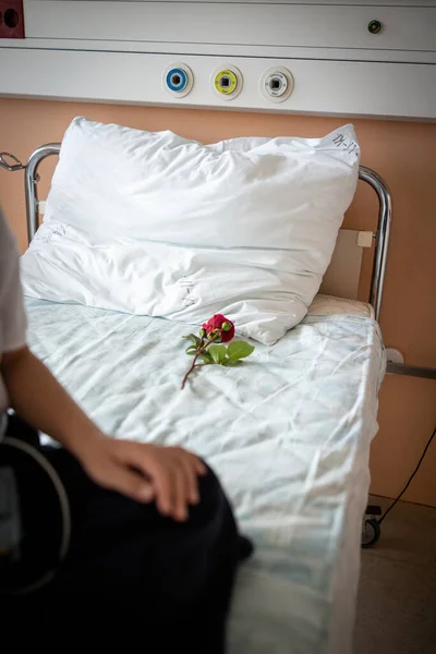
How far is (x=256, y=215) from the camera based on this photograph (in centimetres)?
140

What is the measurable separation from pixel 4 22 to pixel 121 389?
4.32 feet

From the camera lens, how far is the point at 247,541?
0.68 meters

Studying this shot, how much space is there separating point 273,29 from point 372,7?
0.83 ft

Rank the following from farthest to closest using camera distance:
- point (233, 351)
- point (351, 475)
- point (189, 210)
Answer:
1. point (189, 210)
2. point (233, 351)
3. point (351, 475)

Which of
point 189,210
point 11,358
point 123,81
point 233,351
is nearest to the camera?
point 11,358

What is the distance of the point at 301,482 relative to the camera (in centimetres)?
81

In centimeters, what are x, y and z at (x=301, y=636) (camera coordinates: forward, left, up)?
(58, -8, -30)

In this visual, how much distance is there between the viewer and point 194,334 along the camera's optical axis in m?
1.37

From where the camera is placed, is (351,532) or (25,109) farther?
(25,109)

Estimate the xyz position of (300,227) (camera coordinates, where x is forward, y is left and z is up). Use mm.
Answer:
(1420, -195, 236)

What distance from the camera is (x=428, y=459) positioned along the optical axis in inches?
72.9

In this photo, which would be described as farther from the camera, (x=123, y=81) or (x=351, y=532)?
(x=123, y=81)

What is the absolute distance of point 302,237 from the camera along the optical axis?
1425 millimetres

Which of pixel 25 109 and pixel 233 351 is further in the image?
pixel 25 109

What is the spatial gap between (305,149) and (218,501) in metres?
1.12

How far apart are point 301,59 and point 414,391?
100cm

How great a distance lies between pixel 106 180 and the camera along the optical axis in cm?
153

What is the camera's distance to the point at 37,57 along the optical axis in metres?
1.78

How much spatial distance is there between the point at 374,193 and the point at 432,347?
0.47m

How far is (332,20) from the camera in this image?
1.54 m

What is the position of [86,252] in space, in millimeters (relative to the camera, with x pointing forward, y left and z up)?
(1523, 333, 189)

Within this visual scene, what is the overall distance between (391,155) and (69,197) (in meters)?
0.88
